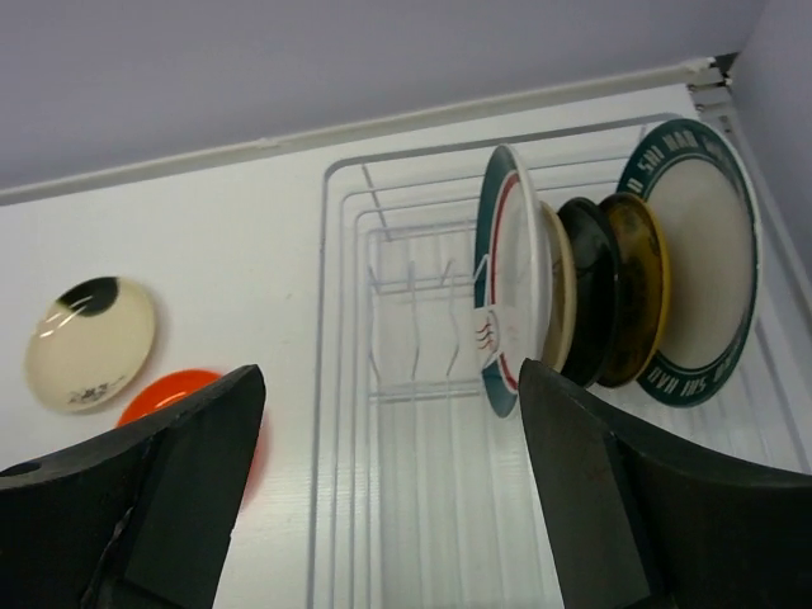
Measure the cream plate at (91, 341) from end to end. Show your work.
Real span ≈ 15.4 cm
Edges: (37, 395), (143, 290)
Apparent span = sqrt((143 - 37)^2 + (395 - 290)^2) = 149 px
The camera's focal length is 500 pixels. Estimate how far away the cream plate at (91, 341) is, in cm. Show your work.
Depth = focal length * real span / apparent span = 500 * 15.4 / 149 = 51.7 cm
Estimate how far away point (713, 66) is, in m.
0.56
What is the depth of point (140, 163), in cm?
64.9
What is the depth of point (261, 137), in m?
0.63
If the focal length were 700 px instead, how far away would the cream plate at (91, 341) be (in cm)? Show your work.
Depth = focal length * real span / apparent span = 700 * 15.4 / 149 = 72.3 cm
